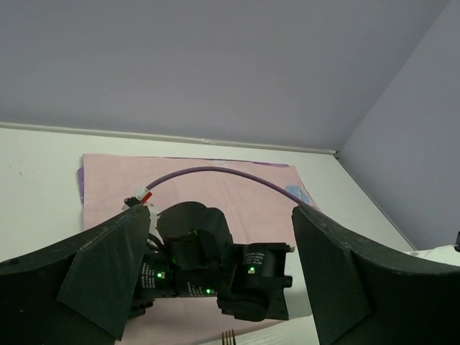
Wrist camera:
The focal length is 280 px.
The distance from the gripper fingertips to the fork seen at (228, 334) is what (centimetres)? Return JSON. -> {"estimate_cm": 36.0}
